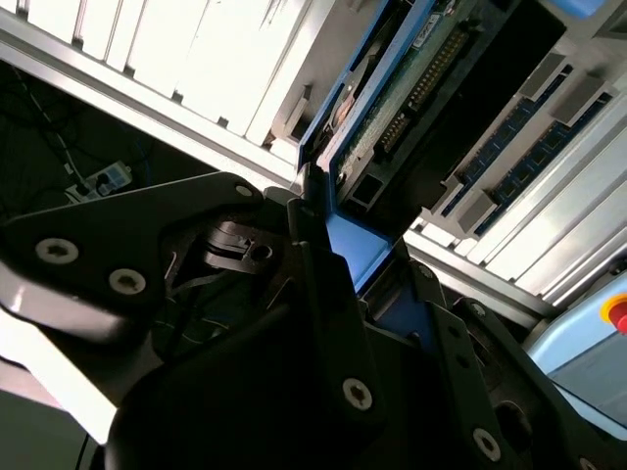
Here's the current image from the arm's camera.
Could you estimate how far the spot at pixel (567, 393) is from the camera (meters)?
0.427 m.
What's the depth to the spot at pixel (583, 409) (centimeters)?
44.1 cm.
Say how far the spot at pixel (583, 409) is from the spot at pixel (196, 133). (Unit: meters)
0.513 m.
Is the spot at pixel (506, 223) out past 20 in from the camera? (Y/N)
N.
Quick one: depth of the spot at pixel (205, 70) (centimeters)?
29.7 cm.
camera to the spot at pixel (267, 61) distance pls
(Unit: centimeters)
29.2 cm.
